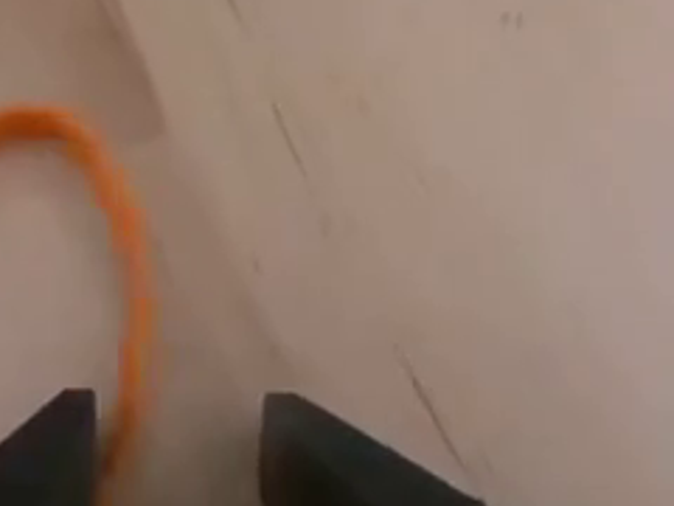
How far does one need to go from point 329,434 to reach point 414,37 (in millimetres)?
65

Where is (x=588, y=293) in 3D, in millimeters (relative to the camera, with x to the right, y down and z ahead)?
(31, 5, 129)

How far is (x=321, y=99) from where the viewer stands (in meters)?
0.13

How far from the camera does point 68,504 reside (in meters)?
0.07

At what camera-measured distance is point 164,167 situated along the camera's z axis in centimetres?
12.1

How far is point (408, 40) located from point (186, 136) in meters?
0.04

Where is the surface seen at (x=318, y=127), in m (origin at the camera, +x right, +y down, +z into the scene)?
(-0.003, -0.017, 0.128)

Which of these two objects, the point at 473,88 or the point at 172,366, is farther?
the point at 473,88

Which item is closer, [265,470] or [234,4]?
[265,470]

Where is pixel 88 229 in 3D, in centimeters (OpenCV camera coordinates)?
(-3.2, -0.3, 11.6)

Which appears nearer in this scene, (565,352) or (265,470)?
(265,470)

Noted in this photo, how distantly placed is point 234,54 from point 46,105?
0.090 feet

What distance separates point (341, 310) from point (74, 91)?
47 millimetres

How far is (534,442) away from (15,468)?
0.07 meters

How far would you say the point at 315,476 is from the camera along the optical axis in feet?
0.28

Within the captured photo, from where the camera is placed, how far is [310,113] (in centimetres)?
12.8

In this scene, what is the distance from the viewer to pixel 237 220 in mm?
121

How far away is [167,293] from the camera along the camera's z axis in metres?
0.12

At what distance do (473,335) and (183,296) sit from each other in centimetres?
3.7

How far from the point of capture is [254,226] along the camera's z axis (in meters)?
0.12

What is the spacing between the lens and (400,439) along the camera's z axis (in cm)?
11.7
